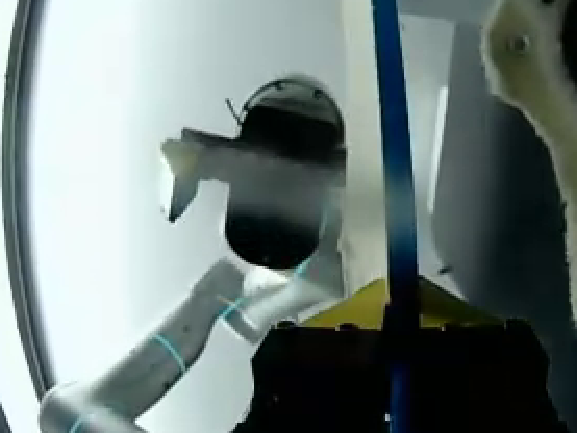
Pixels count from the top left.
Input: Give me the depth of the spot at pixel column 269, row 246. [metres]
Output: The depth at the spot at pixel column 269, row 246 is 0.31 m.
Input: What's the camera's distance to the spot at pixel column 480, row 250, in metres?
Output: Along the camera's viewing axis, the spot at pixel column 480, row 250 is 0.46 m out.
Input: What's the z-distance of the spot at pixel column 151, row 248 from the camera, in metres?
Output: In this image, the depth of the spot at pixel column 151, row 248 is roughly 1.88 m.
